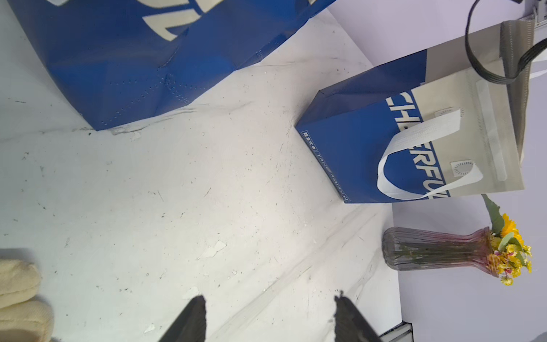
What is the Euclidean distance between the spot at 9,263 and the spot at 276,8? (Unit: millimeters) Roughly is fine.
238

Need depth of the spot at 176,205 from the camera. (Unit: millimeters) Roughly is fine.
264

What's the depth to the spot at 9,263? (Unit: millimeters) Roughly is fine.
164

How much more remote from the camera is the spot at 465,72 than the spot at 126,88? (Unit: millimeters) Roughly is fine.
73

